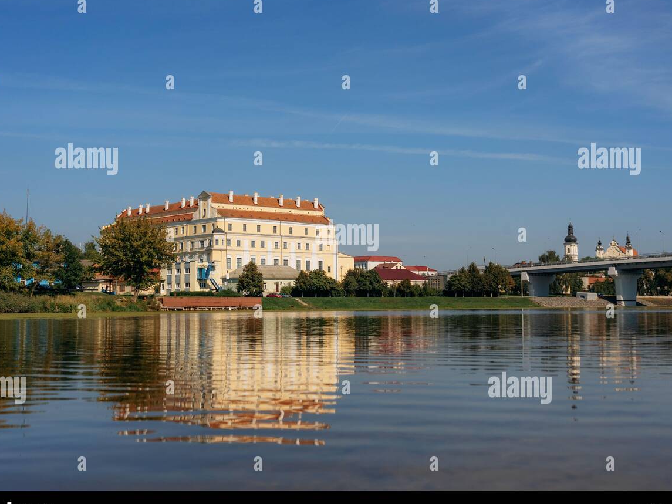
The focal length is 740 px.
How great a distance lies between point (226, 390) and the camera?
16.7m

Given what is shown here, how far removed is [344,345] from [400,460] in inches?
843

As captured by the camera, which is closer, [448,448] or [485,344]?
[448,448]

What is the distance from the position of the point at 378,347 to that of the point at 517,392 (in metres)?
14.4

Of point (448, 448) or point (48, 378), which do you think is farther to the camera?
point (48, 378)

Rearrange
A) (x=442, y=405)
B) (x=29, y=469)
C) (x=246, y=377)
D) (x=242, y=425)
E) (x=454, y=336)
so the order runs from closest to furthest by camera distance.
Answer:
(x=29, y=469) < (x=242, y=425) < (x=442, y=405) < (x=246, y=377) < (x=454, y=336)

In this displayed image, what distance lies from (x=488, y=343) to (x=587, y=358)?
8032mm

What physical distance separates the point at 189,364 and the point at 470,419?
1243cm

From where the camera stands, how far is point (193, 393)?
639 inches

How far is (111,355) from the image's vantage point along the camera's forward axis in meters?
27.1

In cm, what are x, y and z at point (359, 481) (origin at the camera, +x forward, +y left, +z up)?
(875, -28, -275)

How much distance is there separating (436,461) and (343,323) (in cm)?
4683

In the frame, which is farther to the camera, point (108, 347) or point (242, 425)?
point (108, 347)

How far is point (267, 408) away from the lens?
46.2 ft

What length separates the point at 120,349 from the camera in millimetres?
29670

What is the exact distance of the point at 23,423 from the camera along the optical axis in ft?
42.3

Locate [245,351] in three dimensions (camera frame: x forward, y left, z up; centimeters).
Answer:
(2833, 350, -384)

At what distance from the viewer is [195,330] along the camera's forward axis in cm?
4707

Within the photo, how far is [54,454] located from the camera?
10425 mm

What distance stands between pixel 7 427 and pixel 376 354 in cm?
1609

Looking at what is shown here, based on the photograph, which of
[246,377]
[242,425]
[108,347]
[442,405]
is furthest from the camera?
[108,347]

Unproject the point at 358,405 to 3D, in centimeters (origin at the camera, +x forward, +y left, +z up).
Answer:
(1452, -44, -304)

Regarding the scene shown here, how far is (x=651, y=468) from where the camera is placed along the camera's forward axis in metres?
9.35
